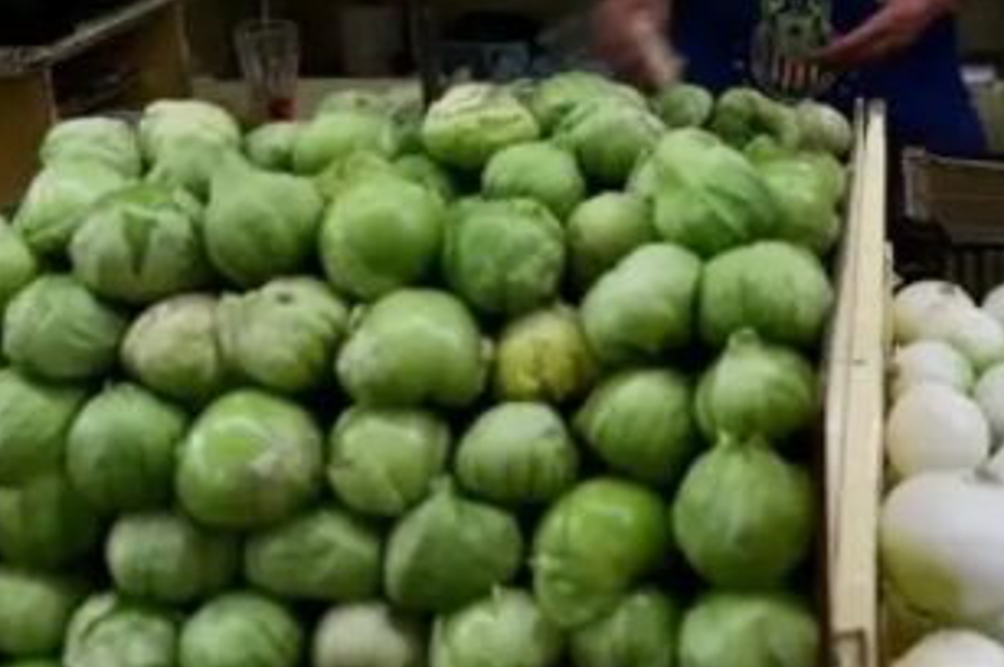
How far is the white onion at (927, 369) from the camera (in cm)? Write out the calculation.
Edges: (889, 366), (973, 366)
Physical size ≈ 5.8 cm
Apparent size = 973 - 889 = 84 px
Focal length ≈ 1910 px
Depth = focal length × physical size / apparent size = 1910 × 5.8 / 84 = 131.9 cm
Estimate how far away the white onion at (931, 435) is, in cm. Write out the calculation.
Edges: (884, 431), (990, 431)
Physical size ≈ 6.5 cm
Apparent size = 990 - 884 = 106 px
Depth = focal length × physical size / apparent size = 1910 × 6.5 / 106 = 117.1 cm
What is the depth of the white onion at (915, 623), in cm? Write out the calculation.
Edges: (890, 588), (890, 658)
Physical size ≈ 3.8 cm
Apparent size = 658 - 588 = 70 px
Depth = focal length × physical size / apparent size = 1910 × 3.8 / 70 = 103.7 cm
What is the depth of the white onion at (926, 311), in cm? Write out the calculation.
Edges: (893, 338), (968, 294)
Physical size ≈ 6.6 cm
Apparent size = √((968 - 893)² + (338 - 294)²) = 87 px
Depth = focal length × physical size / apparent size = 1910 × 6.6 / 87 = 144.9 cm
